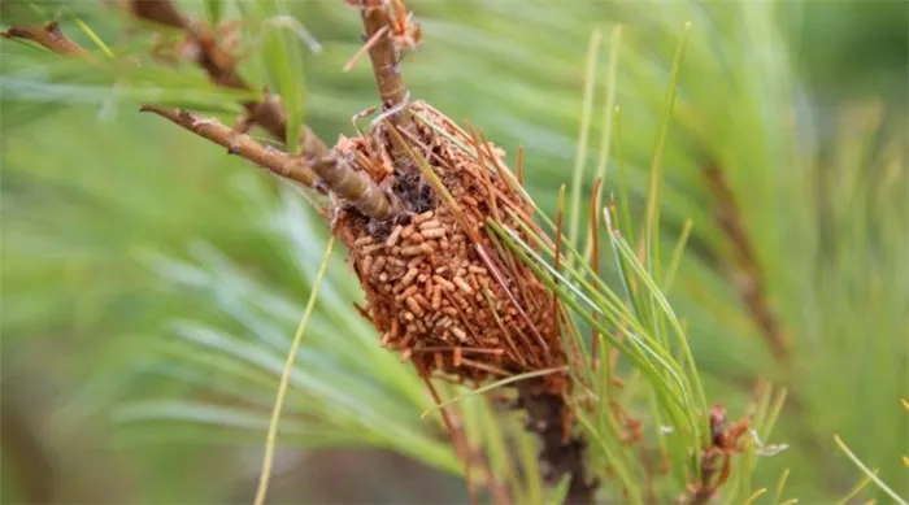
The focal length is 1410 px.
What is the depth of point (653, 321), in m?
0.290
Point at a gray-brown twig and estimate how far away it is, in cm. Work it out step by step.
Pixel: (287, 162)
Edge pixels: (147, 105), (394, 207)
Size in the image = sqrt((394 - 147)^2 + (207 - 105)^2) = 267 px
True size ≈ 5.0 cm
Distance = focal length * true size / size in the image = 1410 * 5.0 / 267 = 26.4 cm
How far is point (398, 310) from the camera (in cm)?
28.5
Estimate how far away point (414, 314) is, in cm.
28.2
